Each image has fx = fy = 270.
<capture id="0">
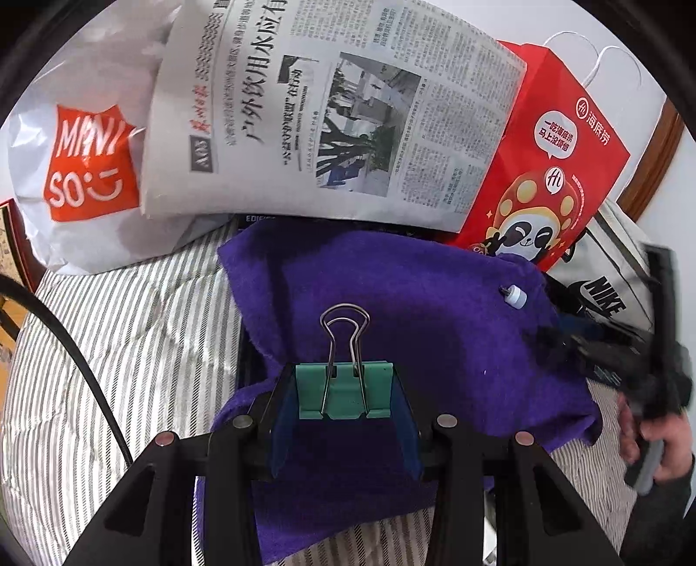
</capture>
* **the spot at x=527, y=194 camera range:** 22 centimetres
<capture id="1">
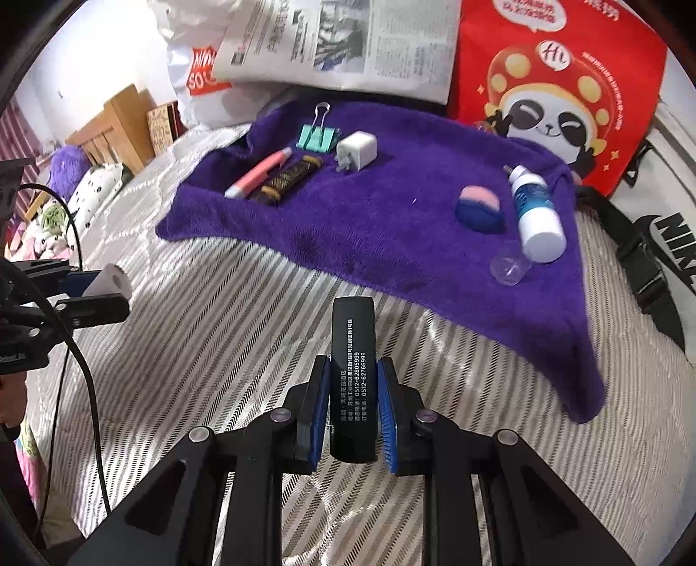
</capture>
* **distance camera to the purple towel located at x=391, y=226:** 19 centimetres
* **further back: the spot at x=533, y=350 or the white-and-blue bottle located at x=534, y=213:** The white-and-blue bottle located at x=534, y=213
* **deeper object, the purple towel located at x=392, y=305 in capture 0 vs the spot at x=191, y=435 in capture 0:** The purple towel located at x=392, y=305 in capture 0
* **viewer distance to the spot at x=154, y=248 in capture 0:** 18 centimetres
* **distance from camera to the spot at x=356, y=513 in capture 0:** 12 centimetres
